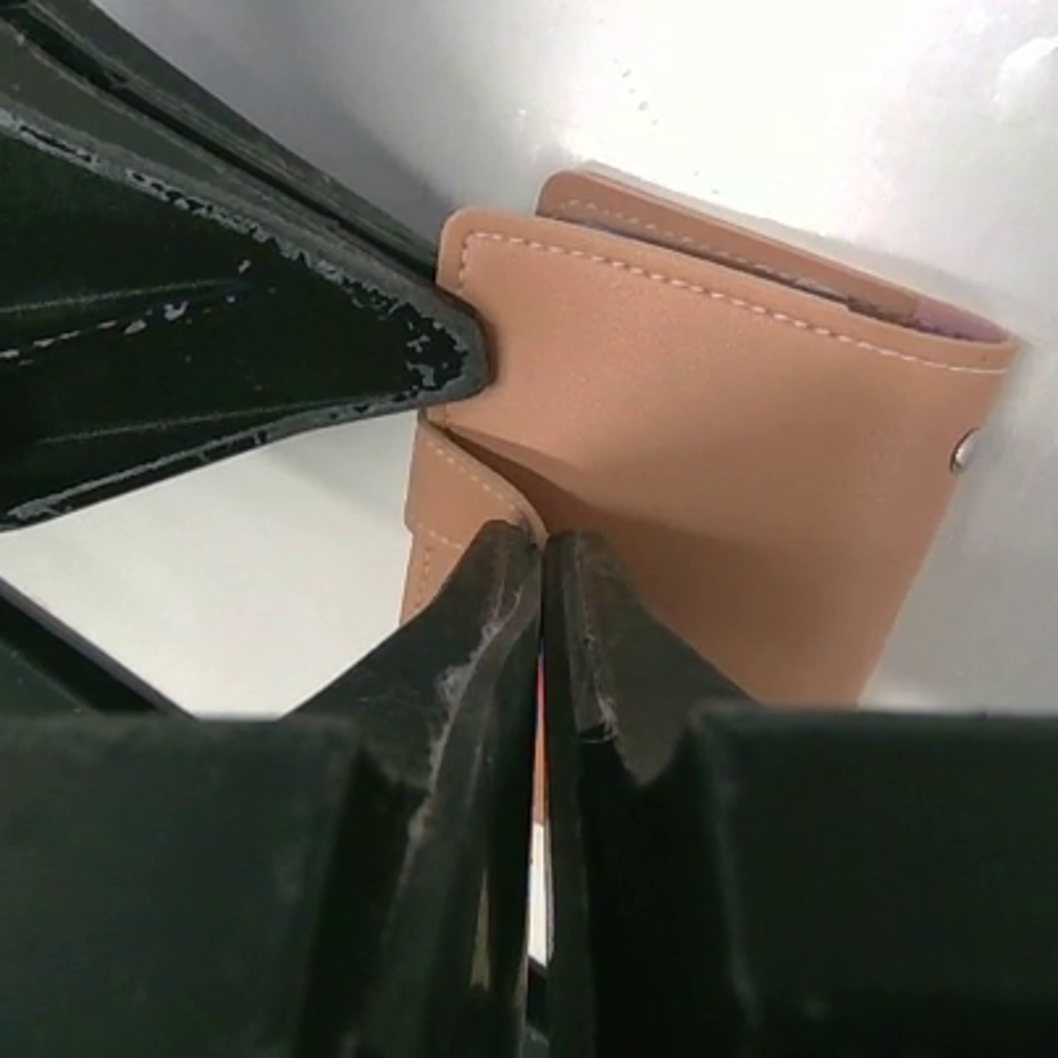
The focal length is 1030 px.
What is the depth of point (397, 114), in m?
0.172
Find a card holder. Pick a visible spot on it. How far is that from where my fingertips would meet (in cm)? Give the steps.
Where the fingertips would meet: at (543, 549), depth ≈ 14.9 cm
Card holder: at (715, 400), depth ≈ 14.3 cm
Ahead = object depth - fingertip depth = 14.3 - 14.9 = -0.6 cm
Right of the fingertips ≈ 2.4 cm
Down from the fingertips ≈ -2.1 cm
Distance = sqrt(ahead^2 + right^2 + down^2) = sqrt((-0.6)^2 + 2.4^2 + (-2.1)^2) = 3.2 cm
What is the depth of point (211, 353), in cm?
14.3
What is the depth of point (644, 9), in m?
0.149
